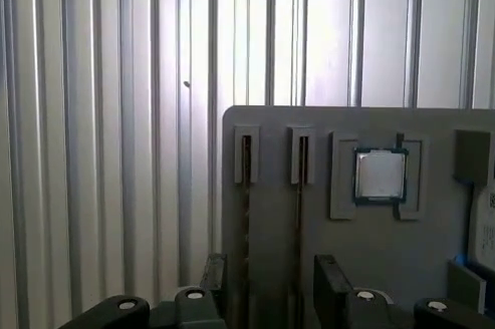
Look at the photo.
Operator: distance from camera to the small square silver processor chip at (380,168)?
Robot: It's 261 millimetres away.
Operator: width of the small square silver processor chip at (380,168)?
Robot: Something like 32 millimetres.
